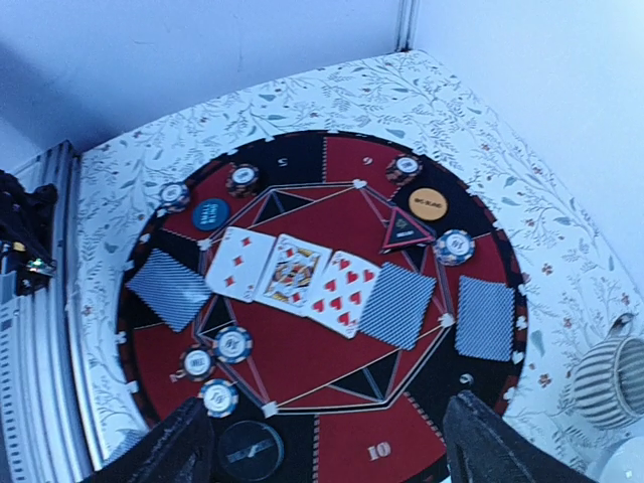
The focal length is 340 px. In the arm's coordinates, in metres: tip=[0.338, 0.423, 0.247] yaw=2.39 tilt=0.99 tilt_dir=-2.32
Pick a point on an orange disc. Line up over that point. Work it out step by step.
Orange disc: at (427, 204)
Going straight down, the gripper lands at: (331, 424)
Offset right in the picture ≈ 0.127 m
Offset up in the picture ≈ 0.248 m
Picture right, in the arm's axes = (cos(yaw), sin(yaw)) = (cos(2.39), sin(2.39)) = (-0.731, 0.683)
Picture up, in the arm's axes = (-sin(yaw), cos(yaw)) = (-0.683, -0.731)
Move = offset right × picture right + offset up × picture up = 0.127 × (-0.731, 0.683) + 0.248 × (-0.683, -0.731) = (-0.262, -0.095) m
Target = tip + move = (0.338, 0.423) + (-0.262, -0.095) = (0.076, 0.328) m
Length of the move = √((-0.262)² + (-0.095)²) = 0.279 m
Lined up to begin with (within 0.02 m)? 0.279 ≥ 0.02, so no
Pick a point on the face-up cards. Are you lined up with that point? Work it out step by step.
Face-up cards: at (292, 274)
Going straight down, the gripper lands at: (331, 424)
Offset right in the picture ≈ -0.039 m
Offset up in the picture ≈ 0.159 m
Picture right, in the arm's axes = (cos(yaw), sin(yaw)) = (cos(2.39), sin(2.39)) = (-0.731, 0.683)
Picture up, in the arm's axes = (-sin(yaw), cos(yaw)) = (-0.683, -0.731)
Move = offset right × picture right + offset up × picture up = -0.039 × (-0.731, 0.683) + 0.159 × (-0.683, -0.731) = (-0.080, -0.143) m
Target = tip + move = (0.338, 0.423) + (-0.080, -0.143) = (0.258, 0.280) m
Length of the move = √((-0.080)² + (-0.143)²) = 0.164 m
Lined up (within 0.02 m)? 0.164 ≥ 0.02, so no
